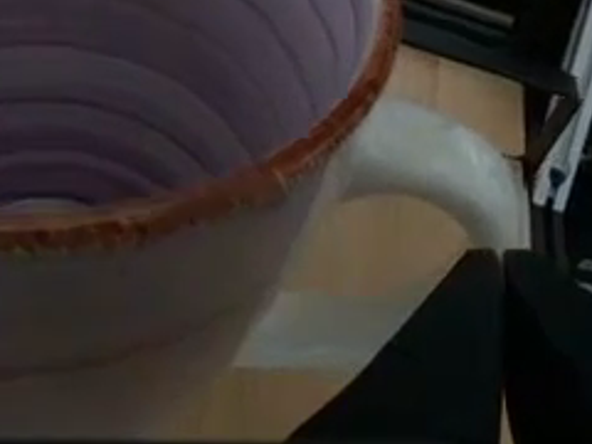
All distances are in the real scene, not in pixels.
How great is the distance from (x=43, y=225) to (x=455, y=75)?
433mm

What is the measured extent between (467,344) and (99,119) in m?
0.107

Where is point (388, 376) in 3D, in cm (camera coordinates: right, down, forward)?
(0.8, 1.3, 7.0)

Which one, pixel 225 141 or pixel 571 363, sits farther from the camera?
pixel 225 141

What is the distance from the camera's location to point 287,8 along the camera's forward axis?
0.130m

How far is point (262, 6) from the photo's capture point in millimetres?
134

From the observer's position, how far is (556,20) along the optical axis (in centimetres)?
46.1

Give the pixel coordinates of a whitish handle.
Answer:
(432, 173)

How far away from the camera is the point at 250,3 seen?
0.446 ft

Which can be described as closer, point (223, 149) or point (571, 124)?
point (223, 149)

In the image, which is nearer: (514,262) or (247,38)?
(514,262)

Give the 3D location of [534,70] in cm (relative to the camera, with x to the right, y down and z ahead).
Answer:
(14.7, -9.4, 47.5)

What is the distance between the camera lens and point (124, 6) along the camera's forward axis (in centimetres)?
14.7

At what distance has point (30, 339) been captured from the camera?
8.9 centimetres

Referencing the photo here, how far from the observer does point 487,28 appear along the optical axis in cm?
50.8

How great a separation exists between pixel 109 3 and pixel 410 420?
0.109 metres

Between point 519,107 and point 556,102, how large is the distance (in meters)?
0.033

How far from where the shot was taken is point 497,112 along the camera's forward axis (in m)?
0.474
